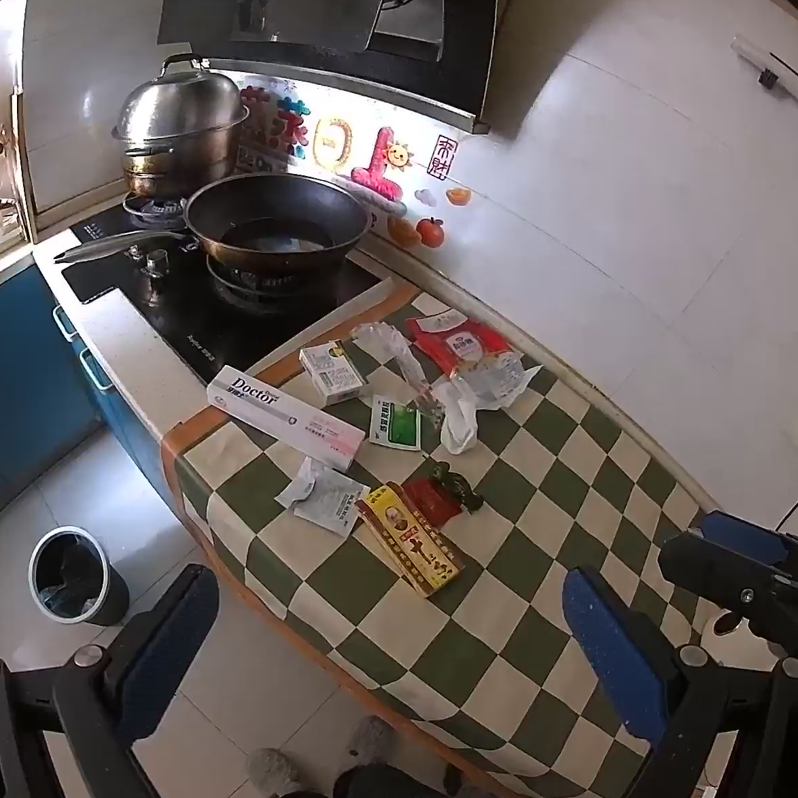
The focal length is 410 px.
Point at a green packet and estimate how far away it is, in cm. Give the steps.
Pixel: (394, 426)
Opposite edges: (371, 419), (420, 426)
Size in the image = √((420 − 371)² + (426 − 419)²) = 49 px
True size ≈ 6.9 cm
Distance from the camera = focal length × true size ÷ size in the image = 410 × 6.9 ÷ 49 = 57.7 cm
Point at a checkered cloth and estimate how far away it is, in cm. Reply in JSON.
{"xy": [485, 665], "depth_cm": 41.5}
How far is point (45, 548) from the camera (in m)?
0.745
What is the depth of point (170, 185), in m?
0.646
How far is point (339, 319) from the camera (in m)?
0.652
